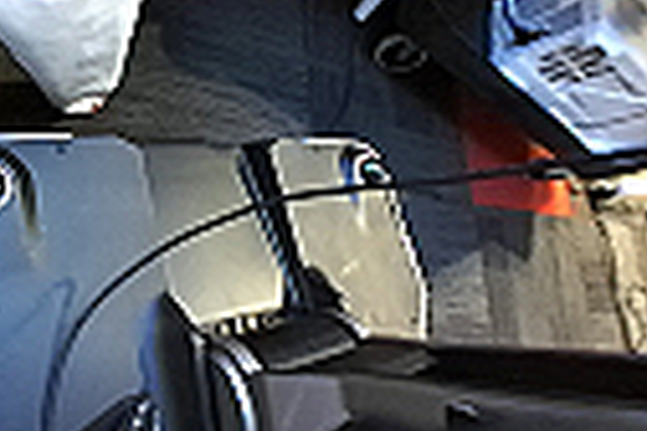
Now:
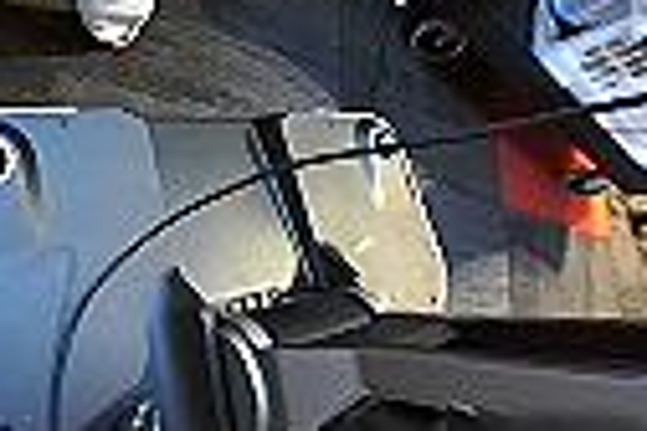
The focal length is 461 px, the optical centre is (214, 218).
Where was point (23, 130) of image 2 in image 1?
[19, 156]
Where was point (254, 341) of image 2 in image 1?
[243, 366]
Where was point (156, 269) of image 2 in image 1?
[149, 293]
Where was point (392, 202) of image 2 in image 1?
[376, 227]
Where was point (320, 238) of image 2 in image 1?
[308, 264]
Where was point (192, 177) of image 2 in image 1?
[185, 202]
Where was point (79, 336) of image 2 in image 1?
[74, 355]
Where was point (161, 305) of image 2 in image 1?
[153, 331]
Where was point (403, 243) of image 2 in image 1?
[385, 266]
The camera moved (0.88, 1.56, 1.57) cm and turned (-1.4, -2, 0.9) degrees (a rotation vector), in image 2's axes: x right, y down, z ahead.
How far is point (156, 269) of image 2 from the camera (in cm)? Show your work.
Same point in image 1: (149, 293)
Lens distortion: small
Corrected for the turn = (149, 293) rotated by (1.4, 2, -0.9) degrees = (167, 282)
Shift in y = 282 - 269 = 13 px
Pixels from centre = 282 - 218 = 64 px
Depth = (focal length × move down - pixels from centre × move ahead) / shift = (461 × 1.56 - 64 × 1.57) / 13 = (719.16 - 100.48) / 13 = 618.68 / 13 = 47.6 cm
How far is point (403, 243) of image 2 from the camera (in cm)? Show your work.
Same point in image 1: (385, 266)
Lens distortion: small
Corrected for the turn = (385, 266) rotated by (1.4, 2, -0.9) degrees = (404, 252)
Shift in y = 252 - 243 = 9 px, too small to triangulate
Estimated depth ≈ 66.2 cm
